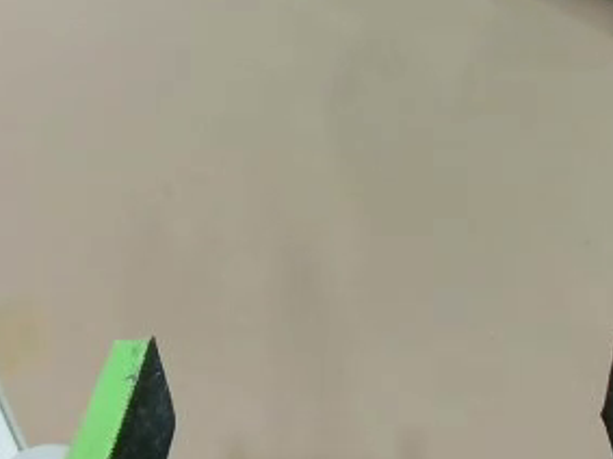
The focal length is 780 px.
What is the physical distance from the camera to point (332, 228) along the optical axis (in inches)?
20.46

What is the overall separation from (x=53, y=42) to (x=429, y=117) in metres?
0.286

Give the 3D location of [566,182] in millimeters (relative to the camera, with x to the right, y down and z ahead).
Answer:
(183, -31, 534)

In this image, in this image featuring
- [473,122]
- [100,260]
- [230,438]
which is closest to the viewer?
[230,438]

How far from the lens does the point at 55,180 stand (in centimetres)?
52.4

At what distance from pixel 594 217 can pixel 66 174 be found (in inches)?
14.48

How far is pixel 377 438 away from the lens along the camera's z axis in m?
0.475

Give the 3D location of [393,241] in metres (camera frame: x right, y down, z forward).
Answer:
(0.057, 0.008, 0.518)

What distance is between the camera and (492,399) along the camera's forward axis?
48.3cm

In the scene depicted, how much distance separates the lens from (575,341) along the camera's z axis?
0.497 m

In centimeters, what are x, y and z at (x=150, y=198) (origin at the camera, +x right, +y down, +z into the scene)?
(-10.5, -2.0, 52.2)

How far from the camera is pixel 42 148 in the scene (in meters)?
0.532

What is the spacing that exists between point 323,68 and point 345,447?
265mm

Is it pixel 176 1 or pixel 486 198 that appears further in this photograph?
pixel 176 1

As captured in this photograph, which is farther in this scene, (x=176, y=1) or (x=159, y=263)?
(x=176, y=1)

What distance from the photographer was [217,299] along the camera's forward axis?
0.501 m

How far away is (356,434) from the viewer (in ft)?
1.559

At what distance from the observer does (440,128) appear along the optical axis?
0.545m

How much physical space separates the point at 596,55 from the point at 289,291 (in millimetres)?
300

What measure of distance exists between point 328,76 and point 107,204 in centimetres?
18.0

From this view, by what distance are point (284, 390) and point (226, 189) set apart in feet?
0.456

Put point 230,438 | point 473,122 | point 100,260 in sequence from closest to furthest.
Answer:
point 230,438
point 100,260
point 473,122

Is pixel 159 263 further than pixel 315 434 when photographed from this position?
Yes
